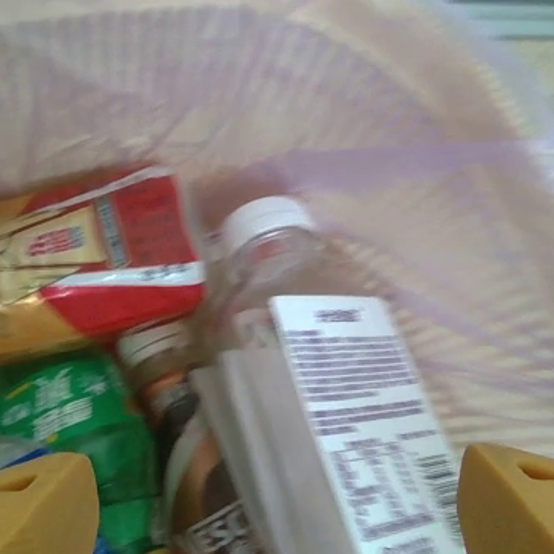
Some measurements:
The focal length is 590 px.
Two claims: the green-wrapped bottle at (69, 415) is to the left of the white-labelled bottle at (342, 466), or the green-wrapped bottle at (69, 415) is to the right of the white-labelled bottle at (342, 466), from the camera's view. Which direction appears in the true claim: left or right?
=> Left
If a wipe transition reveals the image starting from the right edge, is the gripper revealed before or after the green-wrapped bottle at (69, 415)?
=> Before
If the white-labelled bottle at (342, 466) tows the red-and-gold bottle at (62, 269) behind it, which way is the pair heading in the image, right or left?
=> Right
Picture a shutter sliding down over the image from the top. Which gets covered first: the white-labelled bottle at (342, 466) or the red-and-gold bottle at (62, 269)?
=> The red-and-gold bottle
